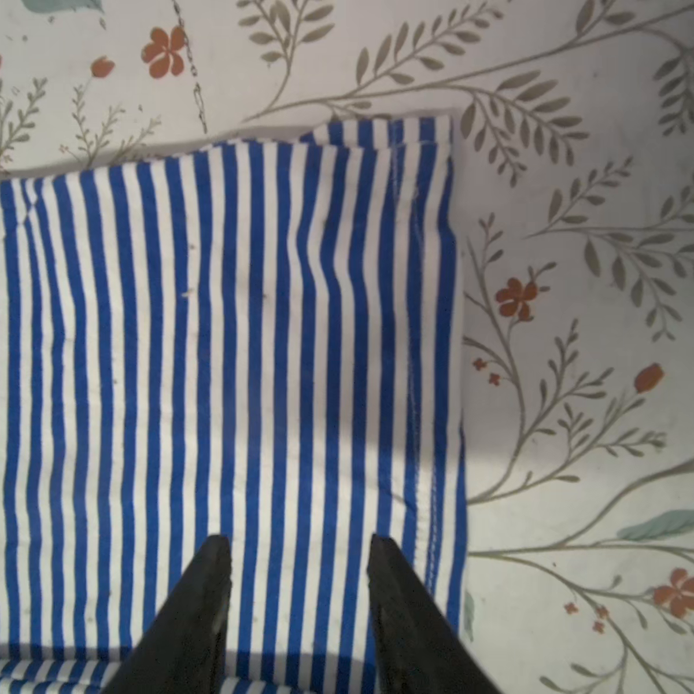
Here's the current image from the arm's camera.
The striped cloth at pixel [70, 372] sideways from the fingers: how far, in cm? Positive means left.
8.4
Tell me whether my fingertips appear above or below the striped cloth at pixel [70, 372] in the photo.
below
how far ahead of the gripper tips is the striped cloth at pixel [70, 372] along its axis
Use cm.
6.4
